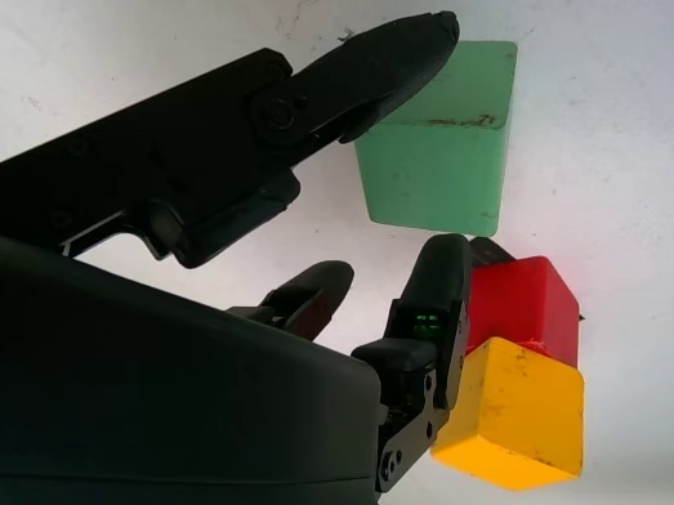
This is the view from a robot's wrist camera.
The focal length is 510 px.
Checking the point at (523, 432) against the others seen at (516, 305), the farther from the camera turns out to be the others seen at (516, 305).
From the lens, the point at (312, 249) is about 12.4 inches away.
The point at (74, 65) is at a depth of 9.9 inches.
The camera sees the point at (635, 329) at a depth of 10.6 inches.
Depth-wise, of the point at (335, 192) and the point at (242, 249), the nearer is the point at (335, 192).
In this image, the depth of the point at (617, 465) is roughly 16.6 inches.
